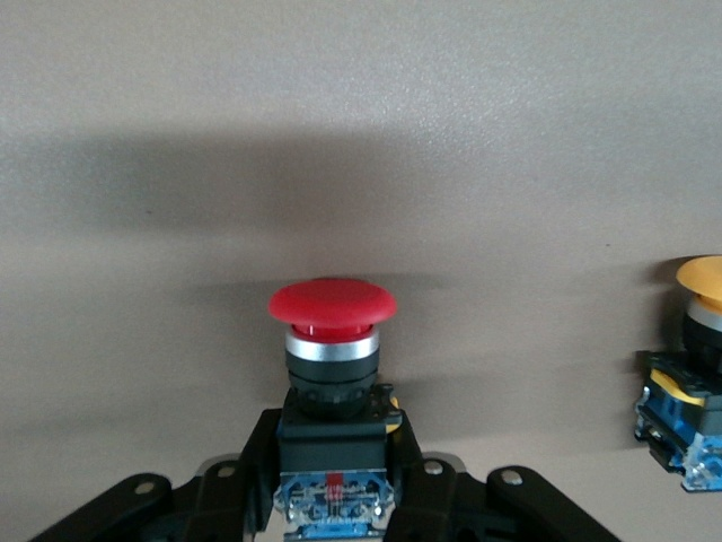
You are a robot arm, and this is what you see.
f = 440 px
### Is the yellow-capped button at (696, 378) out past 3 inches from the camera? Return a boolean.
true

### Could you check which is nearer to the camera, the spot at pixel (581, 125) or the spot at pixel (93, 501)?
the spot at pixel (93, 501)

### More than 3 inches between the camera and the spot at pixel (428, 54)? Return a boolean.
true

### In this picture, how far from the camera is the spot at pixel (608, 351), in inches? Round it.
6 inches

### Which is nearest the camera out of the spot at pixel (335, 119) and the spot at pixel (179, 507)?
the spot at pixel (179, 507)

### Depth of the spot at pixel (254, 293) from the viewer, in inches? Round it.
6 inches

